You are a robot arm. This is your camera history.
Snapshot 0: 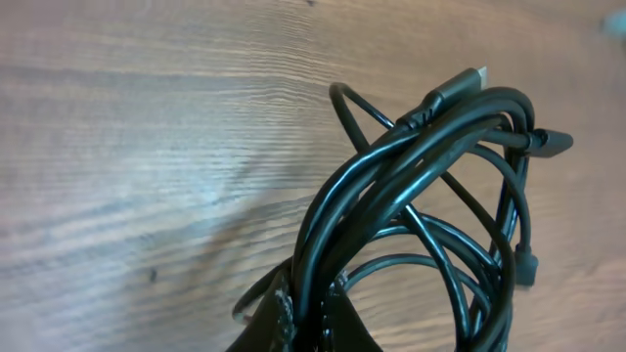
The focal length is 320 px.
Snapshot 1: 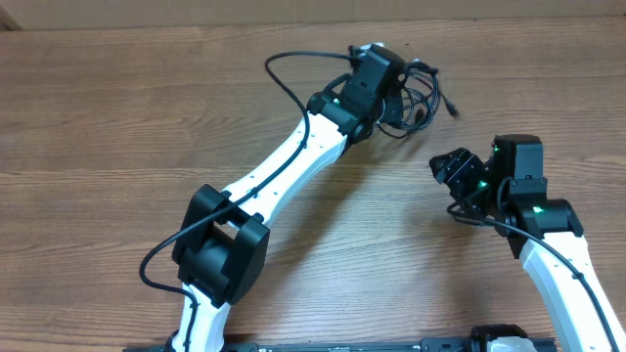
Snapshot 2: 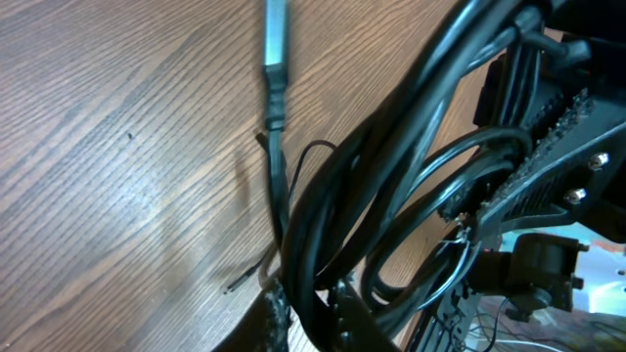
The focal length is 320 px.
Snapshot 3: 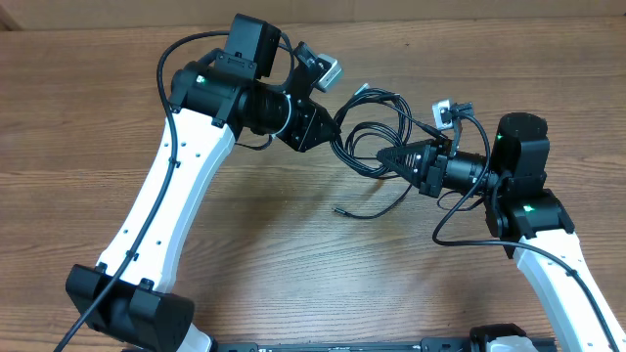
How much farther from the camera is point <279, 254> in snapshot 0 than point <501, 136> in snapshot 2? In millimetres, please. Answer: 126
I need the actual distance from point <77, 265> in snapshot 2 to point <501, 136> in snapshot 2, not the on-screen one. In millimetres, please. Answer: 342
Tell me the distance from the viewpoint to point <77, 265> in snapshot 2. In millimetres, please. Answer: 283
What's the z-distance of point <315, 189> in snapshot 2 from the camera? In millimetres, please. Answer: 91
